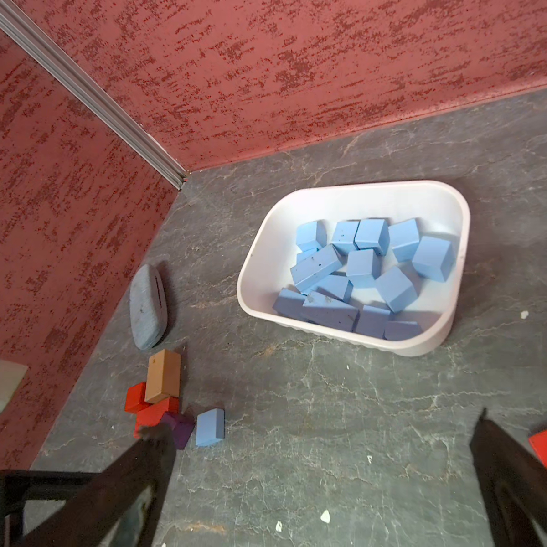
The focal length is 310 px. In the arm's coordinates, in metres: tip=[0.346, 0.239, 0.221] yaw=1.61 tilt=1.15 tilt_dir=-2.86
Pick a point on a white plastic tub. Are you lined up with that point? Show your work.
White plastic tub: pixel (429, 202)
Where the gripper would land if lowered straight down: (445, 481)
Gap right in the picture ≈ 0.045 m (measured parallel to the ground, though from here the point appears left of the landing spot)
Gap up in the picture ≈ 0.224 m
Picture right, in the arm's axes = (cos(yaw), sin(yaw)) = (cos(1.61), sin(1.61)) = (-0.039, 0.999)
Picture up, in the arm's axes = (-sin(yaw), cos(yaw)) = (-0.999, -0.039)
Move = gap right · picture right + gap up · picture up = 0.045 · (-0.039, 0.999) + 0.224 · (-0.999, -0.039) = (-0.226, 0.036) m
New position = tip + move = (0.346, 0.239) + (-0.226, 0.036) = (0.120, 0.275) m
Length of the move = √((-0.226)² + 0.036²) = 0.229 m
Lined up (within 0.02 m)? 0.229 ≥ 0.02, so no
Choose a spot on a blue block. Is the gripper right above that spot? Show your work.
Blue block: pixel (435, 255)
Where the gripper would land if lowered straight down: (445, 481)
Gap right in the picture ≈ 0.037 m (measured parallel to the ground, though from here the point appears left of the landing spot)
Gap up in the picture ≈ 0.172 m
Picture right, in the arm's axes = (cos(yaw), sin(yaw)) = (cos(1.61), sin(1.61)) = (-0.039, 0.999)
Picture up, in the arm's axes = (-sin(yaw), cos(yaw)) = (-0.999, -0.039)
Move = gap right · picture right + gap up · picture up = 0.037 · (-0.039, 0.999) + 0.172 · (-0.999, -0.039) = (-0.173, 0.030) m
New position = tip + move = (0.346, 0.239) + (-0.173, 0.030) = (0.173, 0.269) m
Length of the move = √((-0.173)² + 0.030²) = 0.176 m
Lined up (within 0.02 m)? 0.176 ≥ 0.02, so no
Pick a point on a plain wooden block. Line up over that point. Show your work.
Plain wooden block: pixel (165, 363)
Where the gripper would land if lowered straight down: (445, 481)
Gap right in the picture ≈ -0.327 m
Gap up in the picture ≈ 0.128 m
Picture right, in the arm's axes = (cos(yaw), sin(yaw)) = (cos(1.61), sin(1.61)) = (-0.039, 0.999)
Picture up, in the arm's axes = (-sin(yaw), cos(yaw)) = (-0.999, -0.039)
Move = gap right · picture right + gap up · picture up = -0.327 · (-0.039, 0.999) + 0.128 · (-0.999, -0.039) = (-0.115, -0.332) m
New position = tip + move = (0.346, 0.239) + (-0.115, -0.332) = (0.231, -0.093) m
Length of the move = √((-0.115)² + (-0.332)²) = 0.351 m
Lined up to begin with (within 0.02 m)? 0.351 ≥ 0.02, so no
